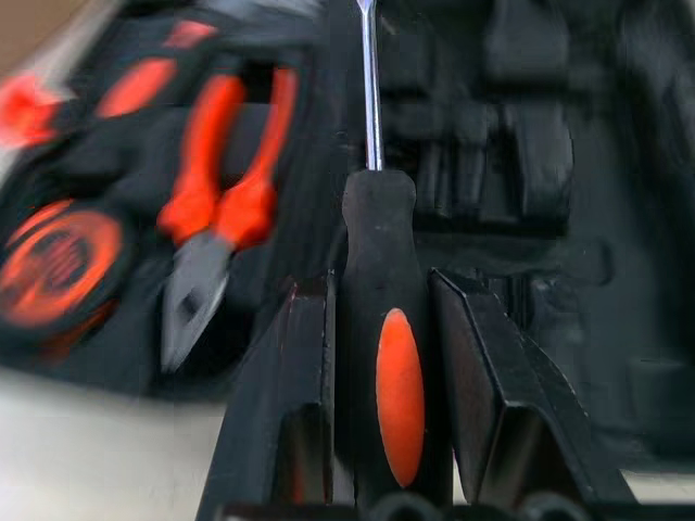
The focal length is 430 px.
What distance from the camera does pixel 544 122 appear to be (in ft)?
0.54

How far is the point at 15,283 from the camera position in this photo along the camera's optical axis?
14.7 centimetres

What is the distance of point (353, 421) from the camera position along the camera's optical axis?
0.07 m

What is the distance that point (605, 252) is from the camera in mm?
149

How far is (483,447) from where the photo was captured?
0.201 ft

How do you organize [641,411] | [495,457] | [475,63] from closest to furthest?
[495,457], [641,411], [475,63]

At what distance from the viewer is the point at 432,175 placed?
0.17m

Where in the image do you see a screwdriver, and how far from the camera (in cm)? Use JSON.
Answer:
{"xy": [377, 326], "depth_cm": 7.9}

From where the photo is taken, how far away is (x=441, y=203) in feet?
0.53

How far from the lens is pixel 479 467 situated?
6.2cm

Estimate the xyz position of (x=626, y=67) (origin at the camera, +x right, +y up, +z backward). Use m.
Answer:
(0.119, 0.082, -0.179)

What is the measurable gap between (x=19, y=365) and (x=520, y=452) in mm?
153

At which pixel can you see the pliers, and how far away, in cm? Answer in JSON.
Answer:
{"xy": [223, 205], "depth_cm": 15.6}

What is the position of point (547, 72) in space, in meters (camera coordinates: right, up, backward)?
(0.086, 0.081, -0.180)

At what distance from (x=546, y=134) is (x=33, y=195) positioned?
20.2cm

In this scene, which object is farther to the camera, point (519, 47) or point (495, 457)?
point (519, 47)

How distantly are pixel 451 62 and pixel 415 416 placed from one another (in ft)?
0.57

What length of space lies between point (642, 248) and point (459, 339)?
0.12 metres

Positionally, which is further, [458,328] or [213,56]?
[213,56]
